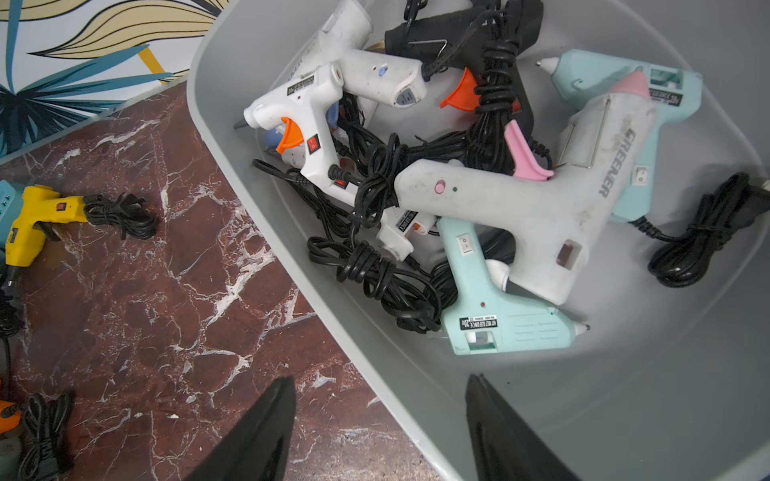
From the camera's view, which way, left or right, would the black label seen at (664, 97) need to slide to meet the gripper?
Answer: left
Would the white glue gun seen at (554, 214) be left of centre in a horizontally flipped copy of this image?
Answer: yes
